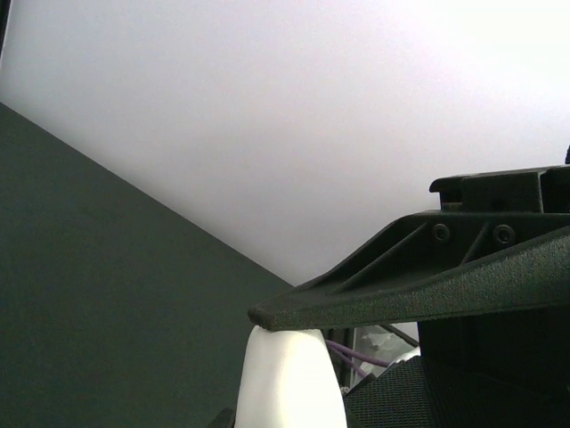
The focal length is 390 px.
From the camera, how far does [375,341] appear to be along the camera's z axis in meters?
0.607

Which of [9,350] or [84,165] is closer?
[9,350]

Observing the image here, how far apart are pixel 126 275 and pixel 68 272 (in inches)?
2.66

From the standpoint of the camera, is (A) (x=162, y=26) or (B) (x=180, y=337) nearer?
(B) (x=180, y=337)

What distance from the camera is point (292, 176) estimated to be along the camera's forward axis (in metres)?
0.630

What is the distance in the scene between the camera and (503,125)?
54.0 centimetres

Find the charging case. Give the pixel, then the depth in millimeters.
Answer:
(289,379), 92 millimeters

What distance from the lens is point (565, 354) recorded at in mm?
113

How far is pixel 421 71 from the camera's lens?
534mm

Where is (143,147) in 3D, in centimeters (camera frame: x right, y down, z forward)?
(-24.2, -11.4, 66.5)

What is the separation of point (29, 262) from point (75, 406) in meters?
0.181

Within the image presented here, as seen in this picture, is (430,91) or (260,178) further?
(260,178)

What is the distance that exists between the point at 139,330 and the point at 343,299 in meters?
0.401

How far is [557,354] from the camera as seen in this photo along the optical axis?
115 millimetres

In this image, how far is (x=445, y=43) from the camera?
516 mm

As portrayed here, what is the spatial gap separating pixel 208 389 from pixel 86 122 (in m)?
0.497

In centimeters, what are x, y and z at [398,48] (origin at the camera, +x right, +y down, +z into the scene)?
(15.6, -22.6, 52.9)

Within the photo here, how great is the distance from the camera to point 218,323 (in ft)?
1.695
